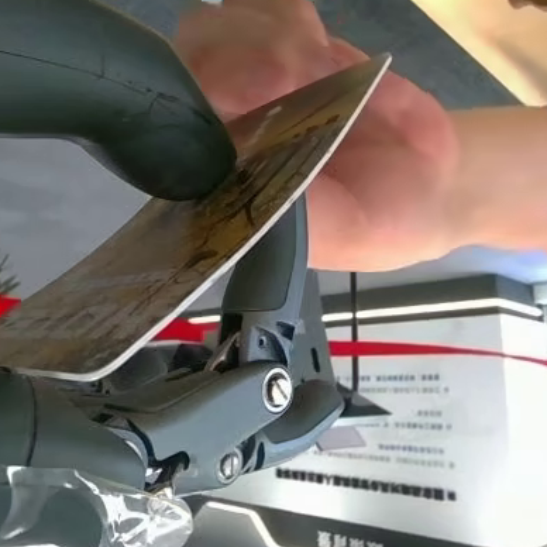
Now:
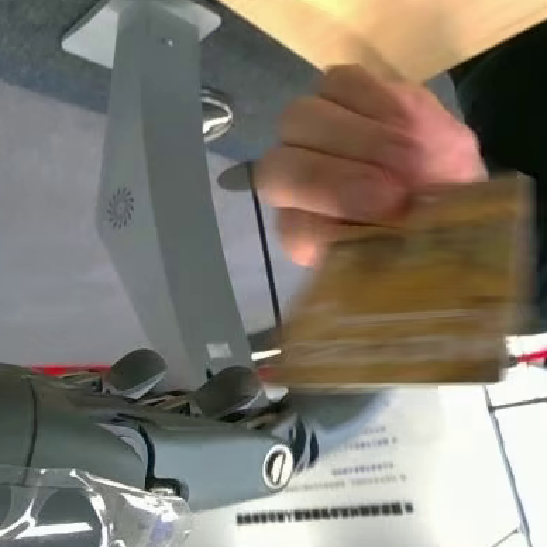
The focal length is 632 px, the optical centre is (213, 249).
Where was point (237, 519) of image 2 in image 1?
[276, 472]
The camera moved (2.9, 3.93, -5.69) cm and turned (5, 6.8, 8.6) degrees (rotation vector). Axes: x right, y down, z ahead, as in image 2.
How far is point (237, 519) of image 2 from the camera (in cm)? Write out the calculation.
Match in image 1: (276, 472)
Lens distortion: small
Corrected for the turn = (276, 472) rotated by (-5, -6.8, -8.6) degrees = (240, 527)
Parallax in y = 527 - 519 = 8 px, too small to triangulate
Depth by eye ≈ 635.1 cm
